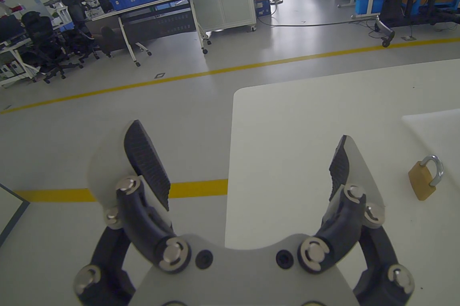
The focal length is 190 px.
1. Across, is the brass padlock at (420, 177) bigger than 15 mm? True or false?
true
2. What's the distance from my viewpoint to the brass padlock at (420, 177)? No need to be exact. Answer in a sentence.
Relative to the camera, the brass padlock at (420, 177) sits at a depth of 25 cm.
